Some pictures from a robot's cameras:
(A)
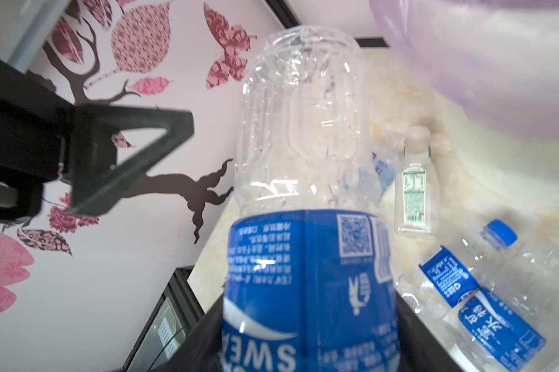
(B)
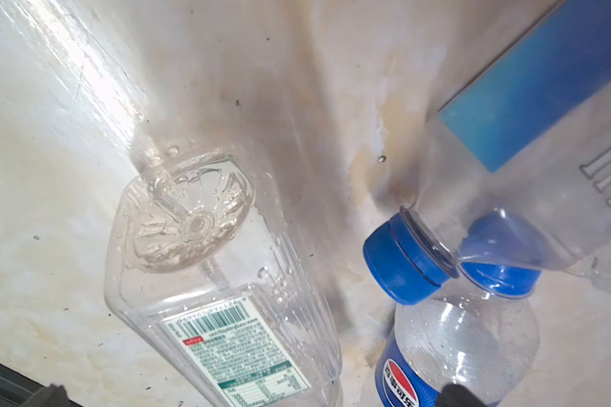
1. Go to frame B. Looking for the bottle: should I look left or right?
Left
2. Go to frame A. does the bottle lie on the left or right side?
Right
